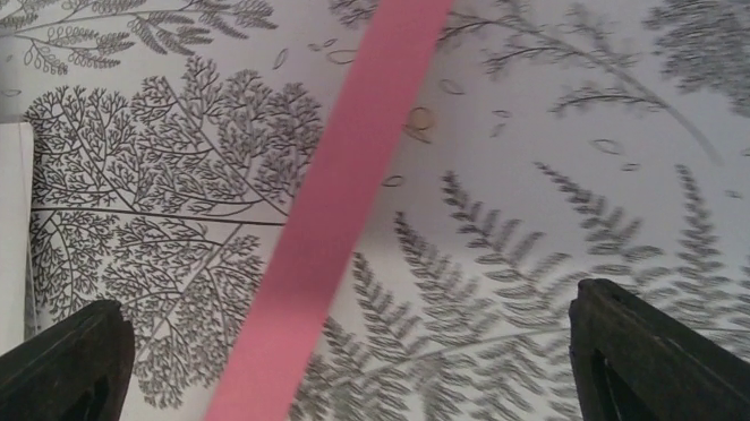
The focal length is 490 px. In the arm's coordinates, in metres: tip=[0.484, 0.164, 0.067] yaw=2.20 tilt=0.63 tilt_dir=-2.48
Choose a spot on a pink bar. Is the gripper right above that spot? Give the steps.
Pink bar: at (281, 331)
Going straight down, the gripper lands at: (337, 301)
Gap right in the image: about -0.017 m
Gap up in the image: about -0.008 m
Image right, in the arm's axes = (cos(yaw), sin(yaw)) = (cos(2.20), sin(2.20)) = (-0.589, 0.808)
Image up, in the arm's axes = (-sin(yaw), cos(yaw)) = (-0.808, -0.589)
Move = gap right * image right + gap up * image up = -0.017 * (-0.589, 0.808) + (-0.008) * (-0.808, -0.589) = (0.016, -0.009) m
New position = tip + move = (0.484, 0.164) + (0.016, -0.009) = (0.500, 0.155) m
Length of the move = sqrt(0.016^2 + (-0.009)^2) = 0.018 m
Lined up (within 0.02 m)? 0.018 < 0.02, so yes
